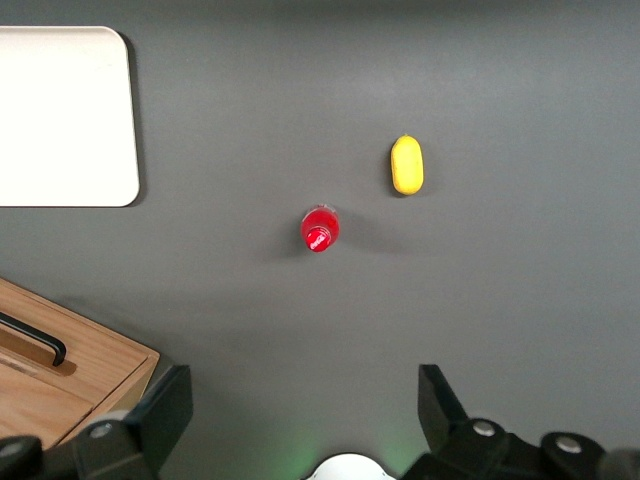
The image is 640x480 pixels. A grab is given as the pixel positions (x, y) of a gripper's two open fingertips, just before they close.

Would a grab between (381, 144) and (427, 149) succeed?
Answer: Yes

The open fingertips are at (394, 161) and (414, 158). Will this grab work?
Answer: No

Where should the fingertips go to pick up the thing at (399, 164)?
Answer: [[383, 165], [425, 165]]

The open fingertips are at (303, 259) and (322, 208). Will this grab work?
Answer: Yes

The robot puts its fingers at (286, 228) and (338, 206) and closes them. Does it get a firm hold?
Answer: No

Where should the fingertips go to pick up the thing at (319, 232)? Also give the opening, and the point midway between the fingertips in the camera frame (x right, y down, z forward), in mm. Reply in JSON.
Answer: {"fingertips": [[291, 240], [342, 227]], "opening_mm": 70, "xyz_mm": [-10, -9, 512]}

